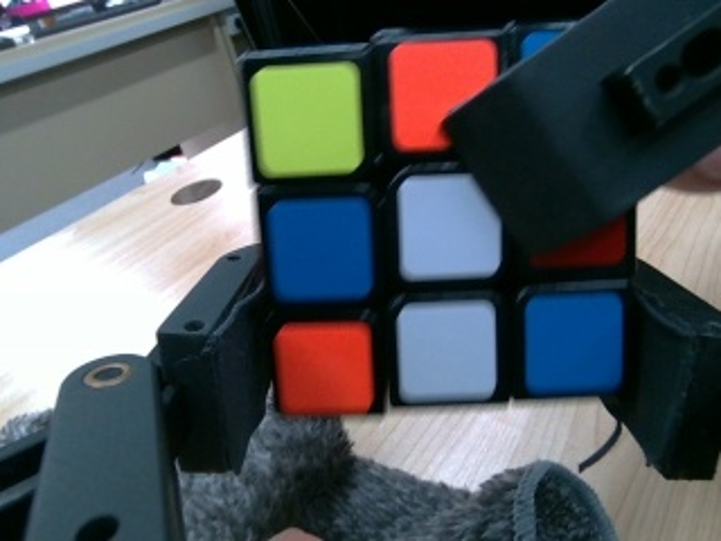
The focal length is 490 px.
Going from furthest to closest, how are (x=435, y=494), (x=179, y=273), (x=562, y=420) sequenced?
(x=179, y=273), (x=562, y=420), (x=435, y=494)

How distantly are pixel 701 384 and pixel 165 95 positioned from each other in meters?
1.802

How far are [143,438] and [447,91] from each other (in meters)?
0.058

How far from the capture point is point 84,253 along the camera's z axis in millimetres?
404

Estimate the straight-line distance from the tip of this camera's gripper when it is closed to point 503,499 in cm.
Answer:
6.7

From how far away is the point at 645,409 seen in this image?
0.073m

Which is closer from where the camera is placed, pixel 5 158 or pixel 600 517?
pixel 600 517

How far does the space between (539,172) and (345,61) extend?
1.17 inches

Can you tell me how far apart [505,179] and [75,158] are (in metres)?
1.677

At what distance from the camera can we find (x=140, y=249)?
388 millimetres

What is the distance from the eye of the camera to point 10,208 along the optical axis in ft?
4.472

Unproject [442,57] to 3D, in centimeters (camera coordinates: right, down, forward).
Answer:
(1.1, -2.8, 6.5)

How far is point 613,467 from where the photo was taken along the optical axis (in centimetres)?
17.1

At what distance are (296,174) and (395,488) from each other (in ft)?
0.434

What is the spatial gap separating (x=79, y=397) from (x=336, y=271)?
39 millimetres

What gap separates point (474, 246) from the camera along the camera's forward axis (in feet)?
0.236

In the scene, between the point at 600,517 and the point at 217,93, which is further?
the point at 217,93

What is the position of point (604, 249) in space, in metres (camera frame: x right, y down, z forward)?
(0.037, -0.003, 0.073)

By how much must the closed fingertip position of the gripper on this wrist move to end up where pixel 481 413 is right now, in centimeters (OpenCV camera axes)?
(3.7, 5.7, 9.0)

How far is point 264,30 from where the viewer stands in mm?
1396

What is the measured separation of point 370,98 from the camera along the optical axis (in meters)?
0.068

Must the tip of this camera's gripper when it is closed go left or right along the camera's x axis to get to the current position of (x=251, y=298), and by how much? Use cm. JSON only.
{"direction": "left", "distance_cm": 3.1}

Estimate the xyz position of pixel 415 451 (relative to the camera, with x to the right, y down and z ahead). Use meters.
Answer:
(0.022, 0.072, 0.193)

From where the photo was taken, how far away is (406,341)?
0.075 m

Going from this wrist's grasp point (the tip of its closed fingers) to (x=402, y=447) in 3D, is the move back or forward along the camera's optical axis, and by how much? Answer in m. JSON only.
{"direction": "forward", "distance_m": 0.085}

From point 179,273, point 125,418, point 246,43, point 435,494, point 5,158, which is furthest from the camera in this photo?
point 246,43

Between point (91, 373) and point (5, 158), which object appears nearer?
point (91, 373)
